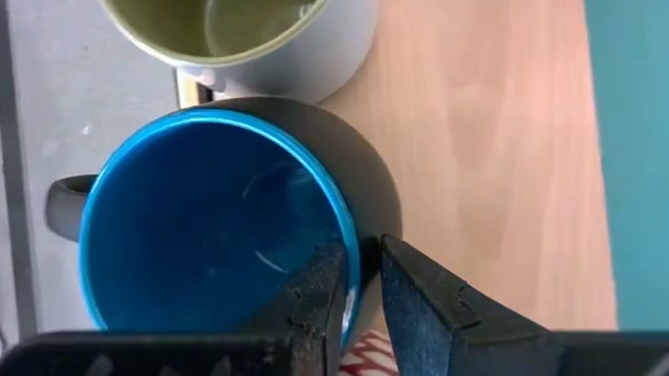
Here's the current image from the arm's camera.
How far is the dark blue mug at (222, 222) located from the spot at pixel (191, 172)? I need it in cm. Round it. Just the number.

3

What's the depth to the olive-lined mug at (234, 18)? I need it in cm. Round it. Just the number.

20

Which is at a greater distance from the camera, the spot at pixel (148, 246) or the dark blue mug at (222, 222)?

dark blue mug at (222, 222)

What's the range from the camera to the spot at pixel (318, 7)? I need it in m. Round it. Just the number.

0.12

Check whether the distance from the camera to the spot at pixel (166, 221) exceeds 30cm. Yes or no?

no

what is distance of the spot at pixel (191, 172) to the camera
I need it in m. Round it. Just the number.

0.14

